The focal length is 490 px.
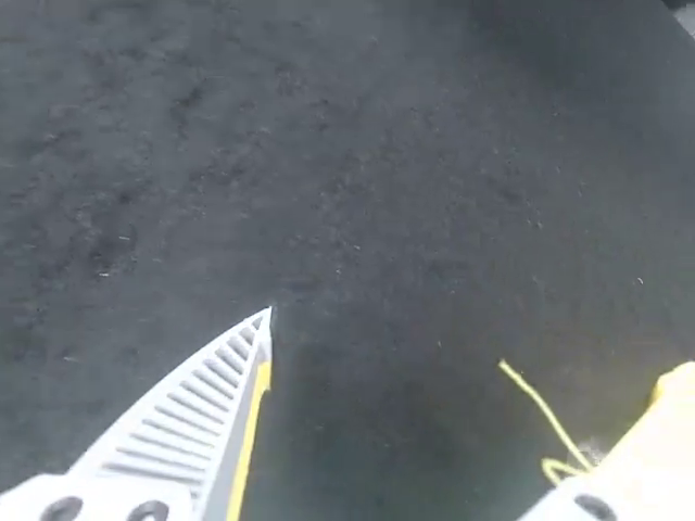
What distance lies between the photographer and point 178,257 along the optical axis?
180mm

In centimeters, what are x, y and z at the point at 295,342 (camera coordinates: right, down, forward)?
(-1.5, 3.4, 18.7)

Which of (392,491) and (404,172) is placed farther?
(404,172)

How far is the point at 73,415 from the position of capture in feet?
0.515

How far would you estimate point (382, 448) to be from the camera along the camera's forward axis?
187 mm

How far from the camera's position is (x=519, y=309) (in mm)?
224

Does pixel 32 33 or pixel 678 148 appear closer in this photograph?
pixel 32 33

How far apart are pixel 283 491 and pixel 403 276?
9.4 cm

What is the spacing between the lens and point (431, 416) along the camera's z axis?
197mm

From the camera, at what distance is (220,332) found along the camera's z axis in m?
0.179

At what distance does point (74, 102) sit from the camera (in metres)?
0.184

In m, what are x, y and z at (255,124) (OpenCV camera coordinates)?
(-0.033, -0.054, 0.205)

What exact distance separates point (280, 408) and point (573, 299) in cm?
14.9

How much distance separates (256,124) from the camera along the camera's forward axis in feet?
0.672

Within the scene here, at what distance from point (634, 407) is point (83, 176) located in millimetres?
255

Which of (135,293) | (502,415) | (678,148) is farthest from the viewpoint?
(678,148)

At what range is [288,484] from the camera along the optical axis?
173mm

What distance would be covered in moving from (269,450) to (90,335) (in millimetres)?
72

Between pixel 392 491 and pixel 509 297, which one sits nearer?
pixel 392 491

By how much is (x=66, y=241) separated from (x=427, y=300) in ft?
0.456

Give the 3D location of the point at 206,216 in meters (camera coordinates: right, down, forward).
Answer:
(-0.049, -0.014, 0.188)

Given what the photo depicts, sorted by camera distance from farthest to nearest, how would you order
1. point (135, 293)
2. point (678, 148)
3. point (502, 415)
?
point (678, 148) > point (502, 415) > point (135, 293)

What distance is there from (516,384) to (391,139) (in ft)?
0.397
